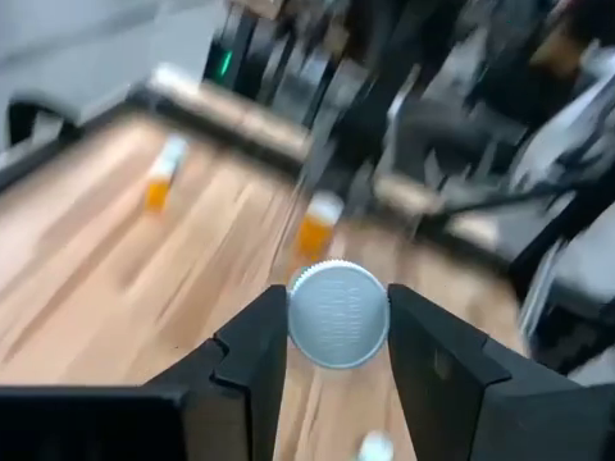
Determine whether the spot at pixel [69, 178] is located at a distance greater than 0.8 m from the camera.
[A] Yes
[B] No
B
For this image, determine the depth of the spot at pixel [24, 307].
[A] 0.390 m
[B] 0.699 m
A
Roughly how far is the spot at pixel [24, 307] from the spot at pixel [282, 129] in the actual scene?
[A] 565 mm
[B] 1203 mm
A
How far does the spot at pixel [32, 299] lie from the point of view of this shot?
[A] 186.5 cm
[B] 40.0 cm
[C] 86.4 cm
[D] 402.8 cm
B
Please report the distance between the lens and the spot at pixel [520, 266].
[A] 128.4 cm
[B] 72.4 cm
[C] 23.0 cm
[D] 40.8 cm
B
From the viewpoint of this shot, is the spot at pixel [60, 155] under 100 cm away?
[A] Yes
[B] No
A
